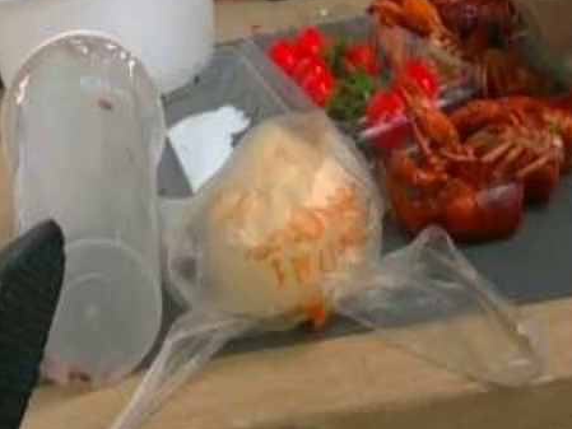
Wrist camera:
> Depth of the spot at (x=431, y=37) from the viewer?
41.7 cm
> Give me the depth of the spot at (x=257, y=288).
24.3 cm
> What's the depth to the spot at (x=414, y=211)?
29.7 cm
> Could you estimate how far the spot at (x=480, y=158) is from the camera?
31.5 cm
